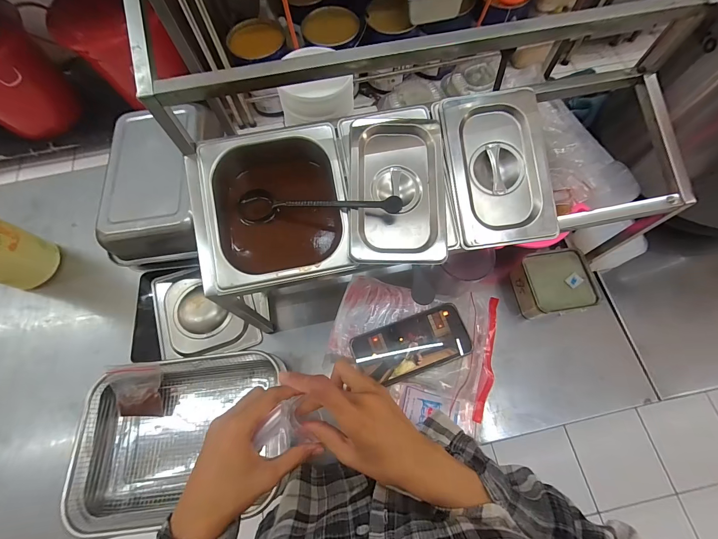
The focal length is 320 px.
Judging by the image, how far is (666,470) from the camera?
3.768 feet

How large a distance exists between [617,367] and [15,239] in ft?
3.40

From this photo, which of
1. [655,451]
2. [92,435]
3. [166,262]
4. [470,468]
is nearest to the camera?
[470,468]

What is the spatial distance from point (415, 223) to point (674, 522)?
1.57 m

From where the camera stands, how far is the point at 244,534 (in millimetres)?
437

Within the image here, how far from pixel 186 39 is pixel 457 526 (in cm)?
175.8

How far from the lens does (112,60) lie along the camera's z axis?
1456mm

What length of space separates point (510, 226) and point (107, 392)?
635mm

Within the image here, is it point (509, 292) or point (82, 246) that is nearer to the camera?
point (509, 292)

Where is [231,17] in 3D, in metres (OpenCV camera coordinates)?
(-0.724, -1.430, 1.808)

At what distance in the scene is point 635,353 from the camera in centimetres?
53.0

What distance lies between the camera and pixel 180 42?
4.248ft

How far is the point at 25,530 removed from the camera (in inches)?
19.33

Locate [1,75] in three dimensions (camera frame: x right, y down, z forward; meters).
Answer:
(-1.524, -0.829, 1.358)

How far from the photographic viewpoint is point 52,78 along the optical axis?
161.2cm

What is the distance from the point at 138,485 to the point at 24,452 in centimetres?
21.0

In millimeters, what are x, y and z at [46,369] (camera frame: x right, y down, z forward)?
(-539, 173, 550)

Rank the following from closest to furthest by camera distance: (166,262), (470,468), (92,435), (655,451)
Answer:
(470,468)
(92,435)
(166,262)
(655,451)

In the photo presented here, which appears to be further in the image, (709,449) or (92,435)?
(709,449)

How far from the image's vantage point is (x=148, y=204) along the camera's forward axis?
522mm

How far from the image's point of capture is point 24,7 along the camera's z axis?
1.47 metres

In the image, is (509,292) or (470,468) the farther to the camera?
(509,292)

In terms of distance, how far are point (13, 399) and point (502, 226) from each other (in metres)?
0.80
